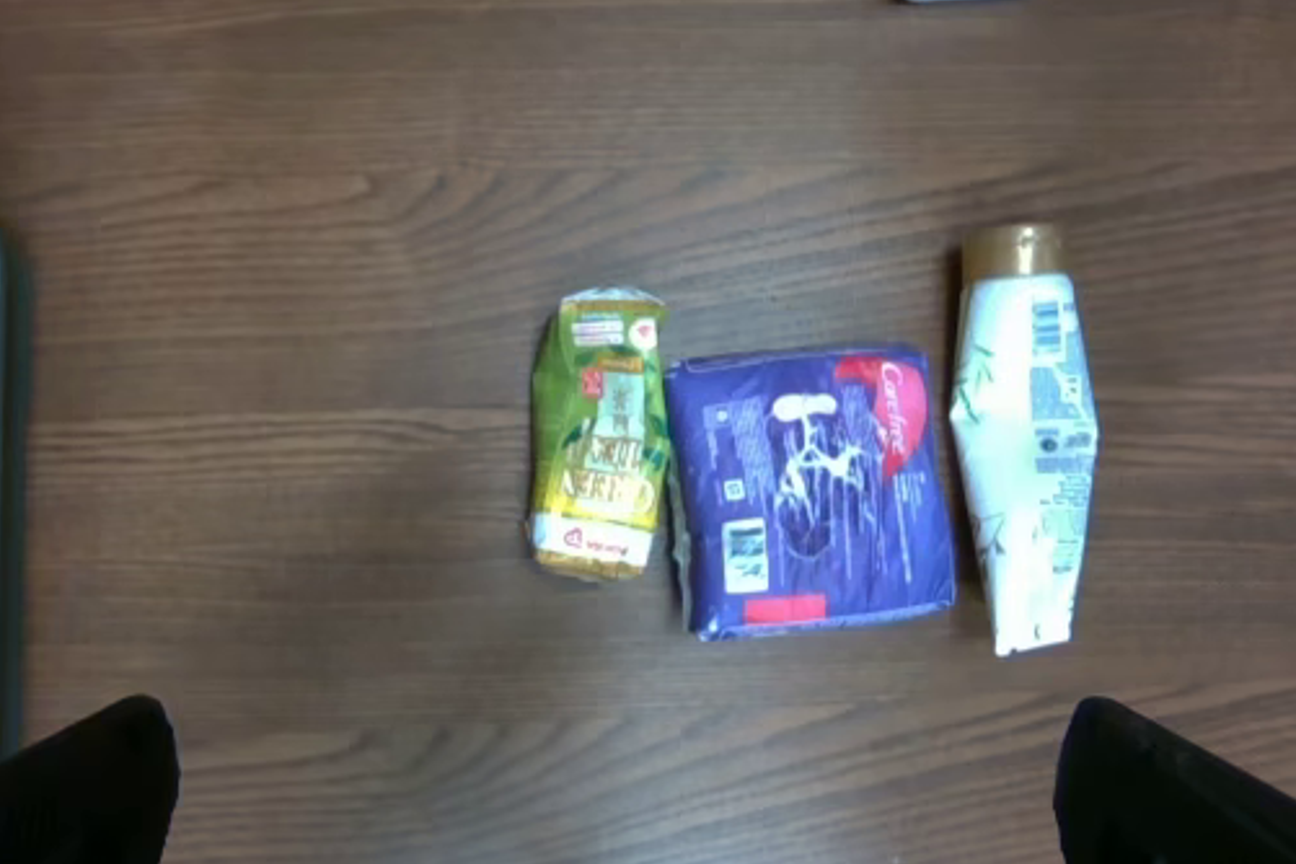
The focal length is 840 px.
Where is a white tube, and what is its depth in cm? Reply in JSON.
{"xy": [1023, 446], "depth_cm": 41.2}
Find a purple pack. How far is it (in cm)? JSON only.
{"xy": [821, 487], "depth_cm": 37.7}
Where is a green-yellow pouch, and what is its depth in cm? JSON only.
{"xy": [598, 433], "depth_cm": 40.0}
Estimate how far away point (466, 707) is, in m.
0.425
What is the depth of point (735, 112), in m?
0.447
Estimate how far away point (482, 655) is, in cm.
42.6
